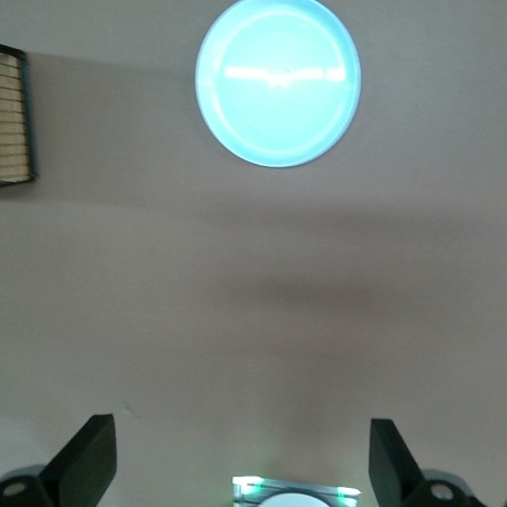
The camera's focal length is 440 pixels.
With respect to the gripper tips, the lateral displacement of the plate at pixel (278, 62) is 18 mm to the right.
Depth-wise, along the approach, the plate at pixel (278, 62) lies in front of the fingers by 364 mm.
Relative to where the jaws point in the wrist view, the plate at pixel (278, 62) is 259 mm up.
